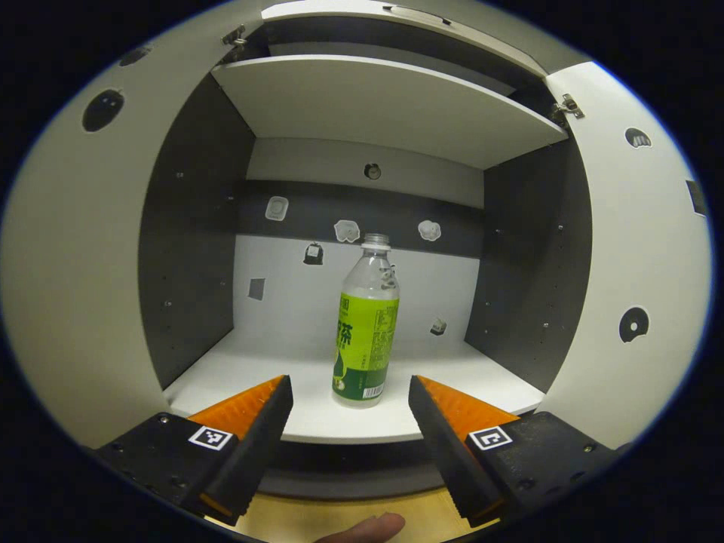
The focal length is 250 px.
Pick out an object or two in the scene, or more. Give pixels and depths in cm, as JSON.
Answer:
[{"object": "bottle", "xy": [366, 324], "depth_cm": 21.7}]

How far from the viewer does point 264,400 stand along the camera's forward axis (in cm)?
10.4

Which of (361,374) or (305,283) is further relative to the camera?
(305,283)

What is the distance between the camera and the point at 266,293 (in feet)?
1.320

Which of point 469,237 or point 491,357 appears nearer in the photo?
point 491,357

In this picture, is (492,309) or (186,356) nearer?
(186,356)

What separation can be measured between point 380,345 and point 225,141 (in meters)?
0.368

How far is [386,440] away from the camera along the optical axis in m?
0.182

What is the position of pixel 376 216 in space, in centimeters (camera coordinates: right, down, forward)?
(2.6, -10.9, 41.3)

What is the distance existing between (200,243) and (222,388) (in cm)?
21.0

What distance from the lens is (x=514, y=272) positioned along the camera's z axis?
35.2cm

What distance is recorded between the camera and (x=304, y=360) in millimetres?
338

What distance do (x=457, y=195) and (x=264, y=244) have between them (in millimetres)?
380

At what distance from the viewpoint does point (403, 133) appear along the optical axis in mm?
350

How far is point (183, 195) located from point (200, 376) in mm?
249

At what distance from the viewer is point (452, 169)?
423mm

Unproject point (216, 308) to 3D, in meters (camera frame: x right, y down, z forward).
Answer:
(-0.229, 0.066, 0.325)

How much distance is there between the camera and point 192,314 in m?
0.252
